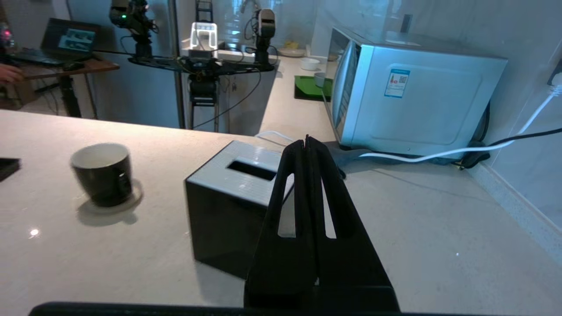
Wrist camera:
(1) farther from camera: the cup @ (103, 173) or point (64, 270)?
Solution: the cup @ (103, 173)
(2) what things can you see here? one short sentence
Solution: there's a dark cup on a saucer, a black and white box, a microwave, some cables, a laptop and robot arms in the background.
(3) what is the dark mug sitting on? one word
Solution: saucer
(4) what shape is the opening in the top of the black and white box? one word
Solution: rectangular
